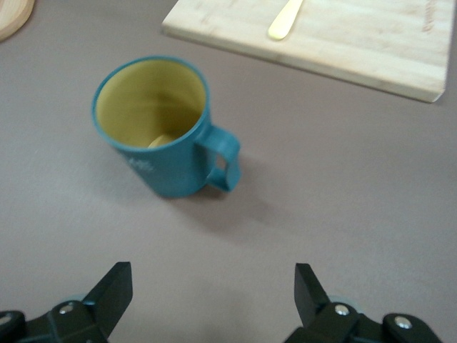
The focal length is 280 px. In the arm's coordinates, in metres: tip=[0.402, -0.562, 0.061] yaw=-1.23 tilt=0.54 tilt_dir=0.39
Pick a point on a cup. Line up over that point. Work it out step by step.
Cup: pixel (151, 114)
Where the gripper would land: (221, 287)
Gap right in the picture: about -0.063 m
Gap up in the picture: about 0.148 m
Picture right, in the arm's axes = (cos(yaw), sin(yaw)) = (cos(-1.23), sin(-1.23)) = (0.334, -0.942)
Picture up, in the arm's axes = (-sin(yaw), cos(yaw)) = (0.942, 0.334)
Move = gap right * picture right + gap up * picture up = -0.063 * (0.334, -0.942) + 0.148 * (0.942, 0.334) = (0.118, 0.109) m
New position = tip + move = (0.402, -0.562) + (0.118, 0.109) = (0.520, -0.453) m
Distance to move = sqrt(0.118^2 + 0.109^2) = 0.161 m
Lined up before the move (within 0.02 m)? 0.161 >= 0.02, so no
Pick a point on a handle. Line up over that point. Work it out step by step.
Handle: pixel (218, 141)
Where the gripper would land: (221, 287)
Gap right in the picture: about 0.003 m
Gap up in the picture: about 0.089 m
Picture right, in the arm's axes = (cos(yaw), sin(yaw)) = (cos(-1.23), sin(-1.23)) = (0.334, -0.942)
Picture up, in the arm's axes = (-sin(yaw), cos(yaw)) = (0.942, 0.334)
Move = gap right * picture right + gap up * picture up = 0.003 * (0.334, -0.942) + 0.089 * (0.942, 0.334) = (0.085, 0.027) m
New position = tip + move = (0.402, -0.562) + (0.085, 0.027) = (0.487, -0.535) m
Distance to move = sqrt(0.085^2 + 0.027^2) = 0.089 m
Lined up before the move (within 0.02 m)? 0.089 >= 0.02, so no
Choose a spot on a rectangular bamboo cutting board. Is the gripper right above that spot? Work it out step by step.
Rectangular bamboo cutting board: pixel (389, 46)
Where the gripper would land: (221, 287)
Gap right in the picture: about 0.191 m
Gap up in the picture: about 0.249 m
Picture right, in the arm's axes = (cos(yaw), sin(yaw)) = (cos(-1.23), sin(-1.23)) = (0.334, -0.942)
Picture up, in the arm's axes = (-sin(yaw), cos(yaw)) = (0.942, 0.334)
Move = gap right * picture right + gap up * picture up = 0.191 * (0.334, -0.942) + 0.249 * (0.942, 0.334) = (0.298, -0.097) m
New position = tip + move = (0.402, -0.562) + (0.298, -0.097) = (0.700, -0.659) m
Distance to move = sqrt(0.298^2 + (-0.097)^2) = 0.313 m
Lined up (within 0.02 m)? 0.313 >= 0.02, so no
